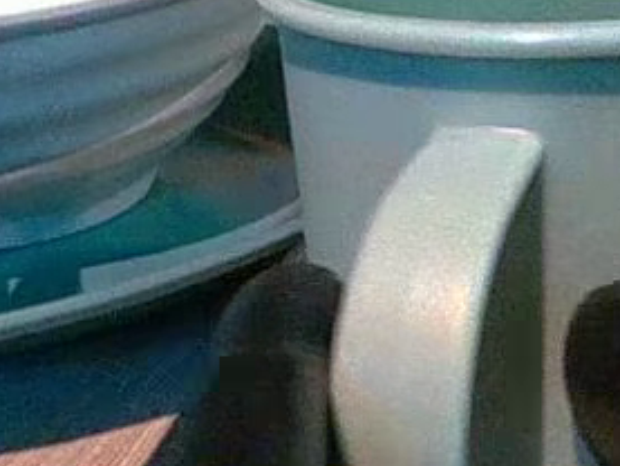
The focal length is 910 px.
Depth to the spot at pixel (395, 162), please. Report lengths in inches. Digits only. 4.0
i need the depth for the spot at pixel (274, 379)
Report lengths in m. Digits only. 0.083
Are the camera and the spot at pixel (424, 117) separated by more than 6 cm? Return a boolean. True
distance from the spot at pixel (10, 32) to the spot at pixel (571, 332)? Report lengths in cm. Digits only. 11.1
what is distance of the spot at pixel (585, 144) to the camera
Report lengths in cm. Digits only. 9.2
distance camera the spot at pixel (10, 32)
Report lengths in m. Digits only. 0.160
